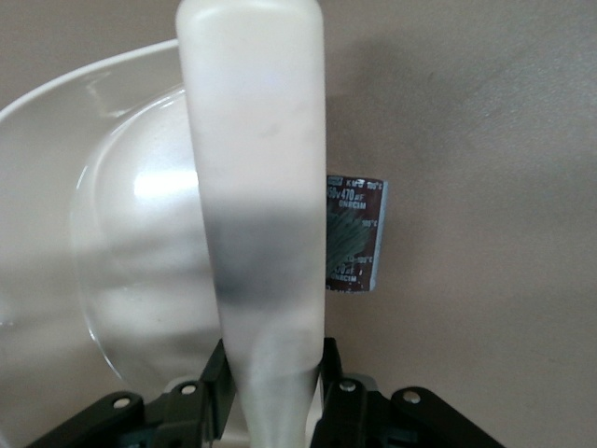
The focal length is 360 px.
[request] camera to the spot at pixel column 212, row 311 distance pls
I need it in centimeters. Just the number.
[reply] 19.8
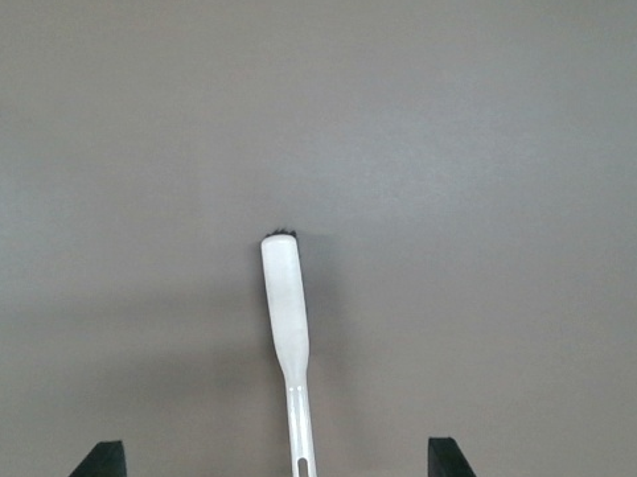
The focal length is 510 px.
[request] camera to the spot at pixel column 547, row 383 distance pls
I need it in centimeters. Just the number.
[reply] 59.0
